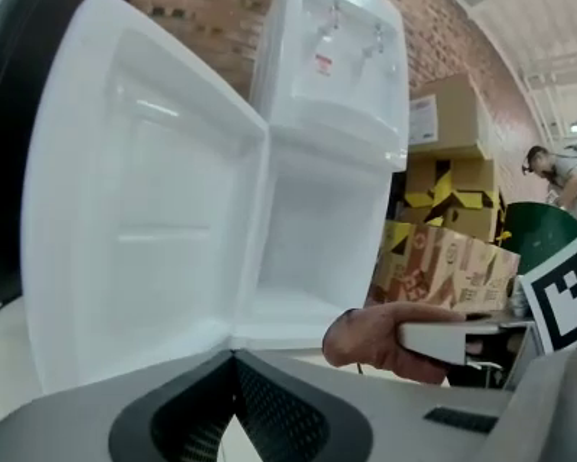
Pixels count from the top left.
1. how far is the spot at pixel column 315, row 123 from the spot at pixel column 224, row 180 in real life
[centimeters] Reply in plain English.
Going straight from the spot at pixel column 224, row 180 to the spot at pixel column 315, row 123 covers 18.0 centimeters.
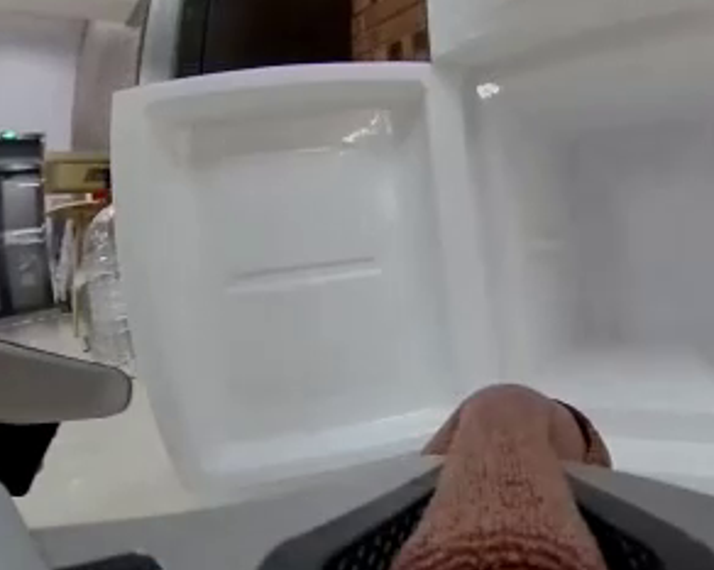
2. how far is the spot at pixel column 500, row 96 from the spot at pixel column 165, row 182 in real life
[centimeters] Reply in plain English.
Going straight from the spot at pixel column 165, row 182 to the spot at pixel column 500, row 96 covers 30.2 centimeters.
